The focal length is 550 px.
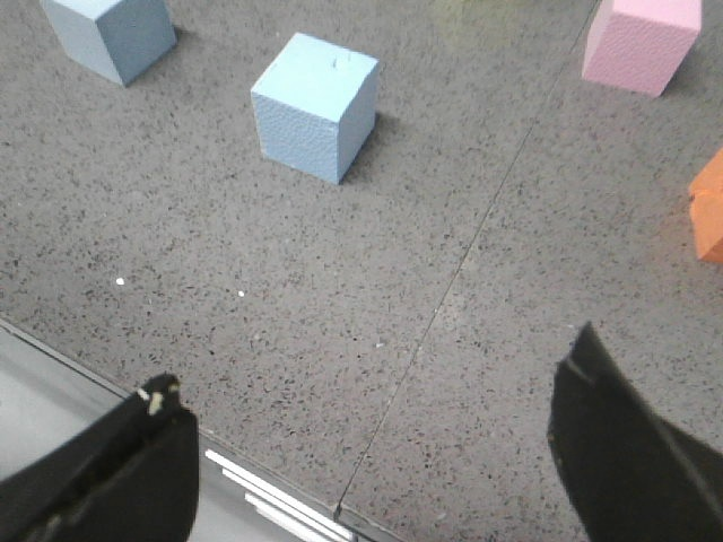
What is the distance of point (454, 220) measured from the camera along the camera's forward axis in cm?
36.5

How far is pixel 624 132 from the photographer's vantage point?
0.409m

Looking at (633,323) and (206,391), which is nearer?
(206,391)

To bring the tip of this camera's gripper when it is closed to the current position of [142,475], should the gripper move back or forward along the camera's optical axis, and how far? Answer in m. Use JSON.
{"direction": "back", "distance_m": 0.023}

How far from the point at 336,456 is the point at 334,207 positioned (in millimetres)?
159

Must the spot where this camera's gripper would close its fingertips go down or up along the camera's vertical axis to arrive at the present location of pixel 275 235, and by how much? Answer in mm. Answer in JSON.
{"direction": "up", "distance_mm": 46}

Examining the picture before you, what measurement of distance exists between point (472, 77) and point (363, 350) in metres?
0.243

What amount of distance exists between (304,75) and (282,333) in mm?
159

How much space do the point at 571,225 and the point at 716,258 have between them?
88mm

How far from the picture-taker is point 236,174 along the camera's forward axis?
0.381 m

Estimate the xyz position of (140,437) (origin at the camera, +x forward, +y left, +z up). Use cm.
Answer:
(9.3, 3.6, -3.0)

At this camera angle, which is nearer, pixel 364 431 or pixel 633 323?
pixel 364 431

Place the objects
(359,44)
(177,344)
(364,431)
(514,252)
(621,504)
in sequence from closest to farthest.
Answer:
(621,504) < (364,431) < (177,344) < (514,252) < (359,44)

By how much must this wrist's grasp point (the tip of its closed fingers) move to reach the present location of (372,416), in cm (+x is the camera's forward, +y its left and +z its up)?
(18.1, -0.5, -5.3)

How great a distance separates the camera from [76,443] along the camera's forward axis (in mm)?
87

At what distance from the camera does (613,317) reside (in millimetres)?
331

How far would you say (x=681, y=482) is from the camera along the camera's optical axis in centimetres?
7.3

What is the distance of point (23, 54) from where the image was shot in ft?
1.438

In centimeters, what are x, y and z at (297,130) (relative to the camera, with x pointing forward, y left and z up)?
(34.9, 3.8, 8.0)

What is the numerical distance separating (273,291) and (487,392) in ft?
0.446

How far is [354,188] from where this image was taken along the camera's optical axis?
377mm

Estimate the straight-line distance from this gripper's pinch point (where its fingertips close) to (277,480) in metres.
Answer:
0.189

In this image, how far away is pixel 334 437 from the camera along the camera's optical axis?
11.49 inches

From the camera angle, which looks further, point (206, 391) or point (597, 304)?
point (597, 304)

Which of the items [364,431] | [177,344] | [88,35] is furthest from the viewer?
[88,35]

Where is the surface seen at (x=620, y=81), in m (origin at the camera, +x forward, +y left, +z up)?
(0.428, -0.200, 0.134)

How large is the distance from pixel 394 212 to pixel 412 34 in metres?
0.181
